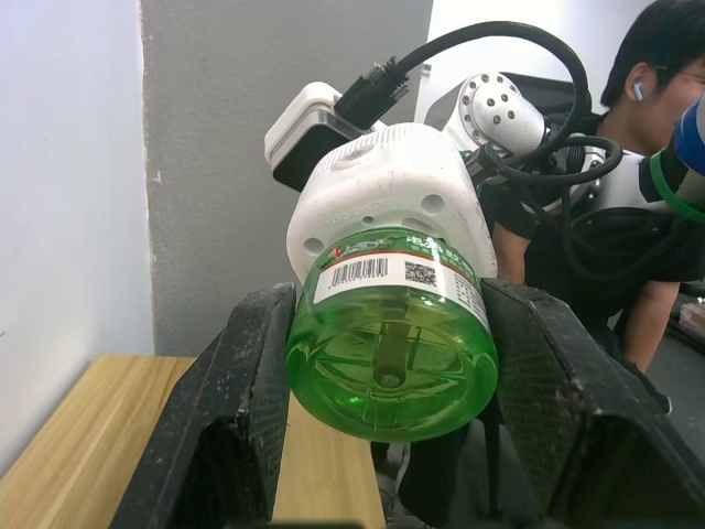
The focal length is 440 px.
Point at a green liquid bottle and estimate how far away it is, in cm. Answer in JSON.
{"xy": [392, 357], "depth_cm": 8.3}
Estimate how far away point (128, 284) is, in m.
0.597
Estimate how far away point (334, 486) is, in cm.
43.8
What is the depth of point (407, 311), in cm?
7.6
